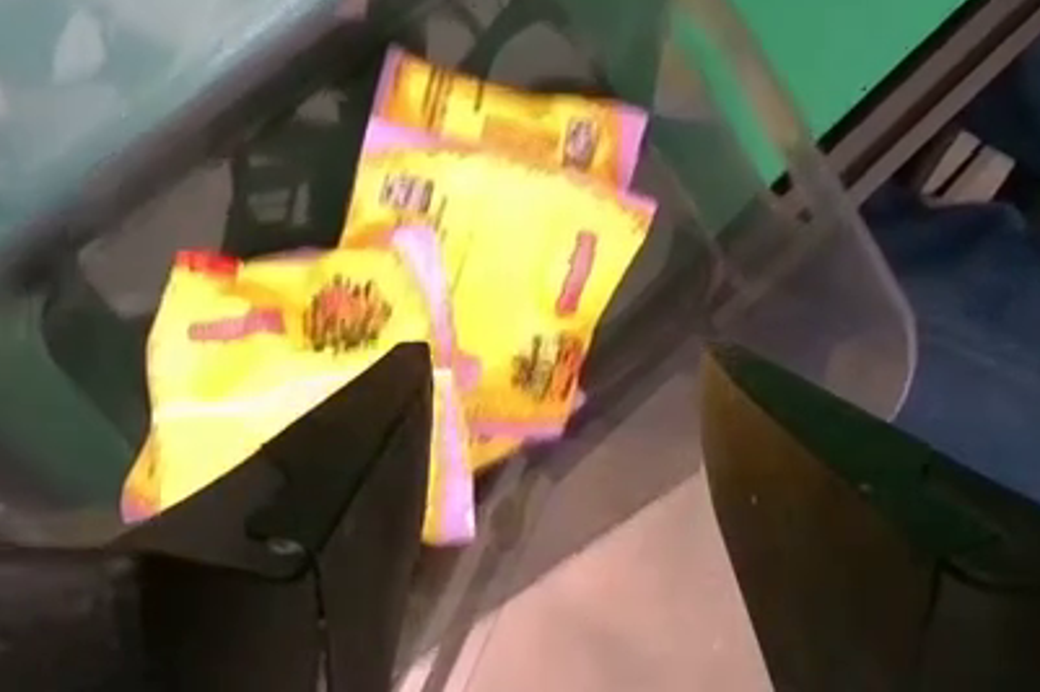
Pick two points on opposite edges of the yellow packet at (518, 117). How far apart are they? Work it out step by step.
True size ~ 7.2 cm
Edges: (379, 82), (638, 149)
Size in the image = sqrt((638 - 379)**2 + (149 - 82)**2) = 268 px
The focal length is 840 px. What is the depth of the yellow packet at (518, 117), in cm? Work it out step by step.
Distance from the camera = focal length * true size / size in the image = 840 * 7.2 / 268 = 22.6 cm
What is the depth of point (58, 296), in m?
0.237
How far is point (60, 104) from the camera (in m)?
0.226
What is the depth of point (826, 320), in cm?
19.1
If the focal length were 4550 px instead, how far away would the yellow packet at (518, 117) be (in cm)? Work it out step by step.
Distance from the camera = focal length * true size / size in the image = 4550 * 7.2 / 268 = 122.2 cm
